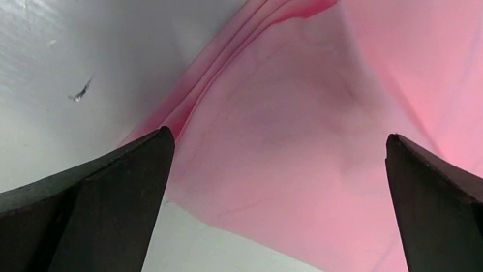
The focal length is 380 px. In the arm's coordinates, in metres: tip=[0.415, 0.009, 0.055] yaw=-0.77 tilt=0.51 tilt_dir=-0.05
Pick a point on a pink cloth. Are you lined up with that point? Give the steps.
Pink cloth: pixel (437, 19)
Going straight down, the gripper lands at: (247, 89)
Gap right in the image ≈ 0.106 m
Gap up in the image ≈ 0.022 m
Image right, in the arm's axes = (cos(yaw), sin(yaw)) = (cos(-0.77), sin(-0.77)) = (0.718, -0.696)
Image up, in the arm's axes = (-sin(yaw), cos(yaw)) = (0.696, 0.718)
Move = gap right * image right + gap up * image up = 0.106 * (0.718, -0.696) + 0.022 * (0.696, 0.718) = (0.091, -0.058) m
New position = tip + move = (0.415, 0.009) + (0.091, -0.058) = (0.506, -0.049) m
Length of the move = sqrt(0.091^2 + (-0.058)^2) = 0.108 m
Lined up (within 0.02 m)? 0.108 >= 0.02, so no
